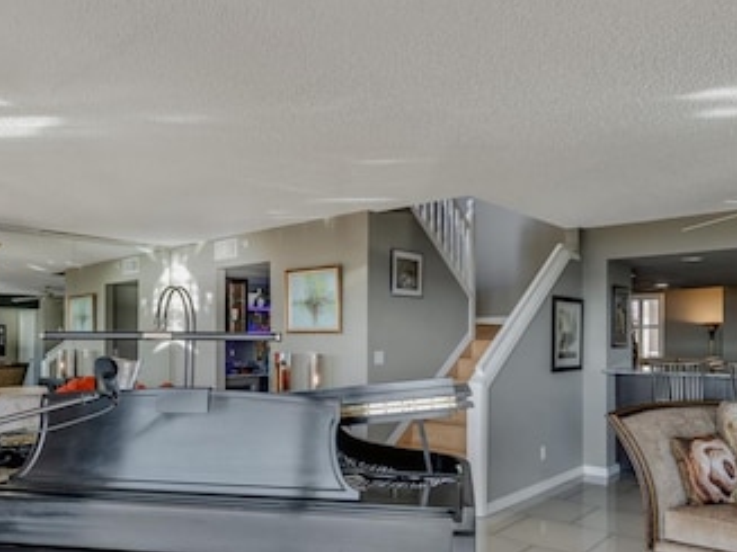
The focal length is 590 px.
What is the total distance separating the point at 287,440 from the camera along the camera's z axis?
1.60 metres

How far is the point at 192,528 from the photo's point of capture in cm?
150

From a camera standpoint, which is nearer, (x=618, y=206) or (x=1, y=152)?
(x=1, y=152)

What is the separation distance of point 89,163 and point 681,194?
12.9ft

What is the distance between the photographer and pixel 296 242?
5509mm

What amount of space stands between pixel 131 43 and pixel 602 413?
514cm

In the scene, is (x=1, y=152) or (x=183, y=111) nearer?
(x=183, y=111)

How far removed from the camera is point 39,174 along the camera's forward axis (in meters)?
3.62

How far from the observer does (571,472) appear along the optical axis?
537cm

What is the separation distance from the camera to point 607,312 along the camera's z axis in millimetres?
5708

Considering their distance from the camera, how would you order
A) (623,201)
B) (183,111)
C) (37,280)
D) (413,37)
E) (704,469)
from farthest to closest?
(37,280)
(623,201)
(704,469)
(183,111)
(413,37)

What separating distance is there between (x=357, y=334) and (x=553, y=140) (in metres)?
2.48

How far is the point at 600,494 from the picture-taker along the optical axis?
197 inches

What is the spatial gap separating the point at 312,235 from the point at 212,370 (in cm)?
185

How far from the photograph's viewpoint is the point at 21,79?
2272 mm

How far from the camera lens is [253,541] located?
147 centimetres

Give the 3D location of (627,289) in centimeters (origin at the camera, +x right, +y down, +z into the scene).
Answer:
(269, 17, 618)

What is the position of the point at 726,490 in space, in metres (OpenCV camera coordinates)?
(1.90, 1.15, 3.10)

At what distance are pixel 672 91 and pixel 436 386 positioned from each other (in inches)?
64.0

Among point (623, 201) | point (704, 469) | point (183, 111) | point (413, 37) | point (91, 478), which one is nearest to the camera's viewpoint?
point (91, 478)

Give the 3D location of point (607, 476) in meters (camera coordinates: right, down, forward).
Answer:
(2.23, 1.90, 5.44)

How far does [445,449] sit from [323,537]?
3.42 metres
